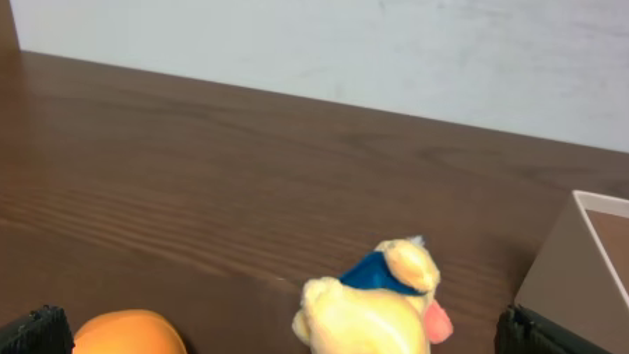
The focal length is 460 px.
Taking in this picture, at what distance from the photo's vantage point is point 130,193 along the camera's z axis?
39.5 cm

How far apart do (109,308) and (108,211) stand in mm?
105

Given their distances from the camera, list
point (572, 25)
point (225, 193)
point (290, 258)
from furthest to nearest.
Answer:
point (572, 25) → point (225, 193) → point (290, 258)

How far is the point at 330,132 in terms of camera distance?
0.54m

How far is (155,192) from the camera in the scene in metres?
0.40

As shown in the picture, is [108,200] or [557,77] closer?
[108,200]

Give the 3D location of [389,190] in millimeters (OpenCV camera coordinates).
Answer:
(72, 14, 451)

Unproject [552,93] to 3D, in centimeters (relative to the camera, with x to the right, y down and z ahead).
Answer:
(28.2, -10.0, 55.9)

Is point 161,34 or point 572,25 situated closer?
point 572,25

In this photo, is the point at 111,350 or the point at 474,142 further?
the point at 474,142

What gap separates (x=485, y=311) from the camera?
0.34 m

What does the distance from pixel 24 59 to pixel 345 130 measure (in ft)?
1.55

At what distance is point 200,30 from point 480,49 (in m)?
0.35

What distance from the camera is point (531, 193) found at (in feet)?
1.58

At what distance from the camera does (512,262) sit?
38.7 centimetres

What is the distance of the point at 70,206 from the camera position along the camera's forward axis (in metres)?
0.37

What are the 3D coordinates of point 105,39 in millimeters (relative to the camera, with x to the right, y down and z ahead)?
(-294, -193, 612)

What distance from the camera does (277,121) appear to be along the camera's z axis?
21.53 inches

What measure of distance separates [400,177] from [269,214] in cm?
15.4

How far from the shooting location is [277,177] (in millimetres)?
447

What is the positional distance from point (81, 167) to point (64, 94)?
0.582 ft

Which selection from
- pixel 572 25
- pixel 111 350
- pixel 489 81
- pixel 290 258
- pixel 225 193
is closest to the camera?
pixel 111 350

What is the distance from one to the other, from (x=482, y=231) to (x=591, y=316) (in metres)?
0.18
